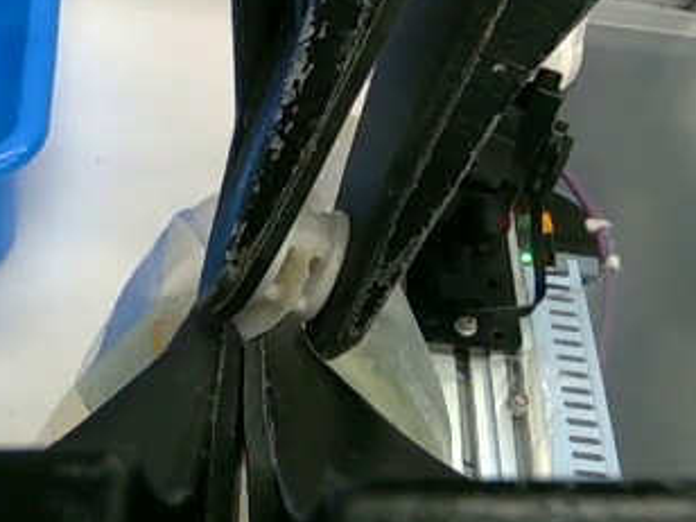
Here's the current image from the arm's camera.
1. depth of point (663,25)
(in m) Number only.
0.798
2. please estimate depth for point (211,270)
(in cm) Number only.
11.9
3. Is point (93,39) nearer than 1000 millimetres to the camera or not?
yep
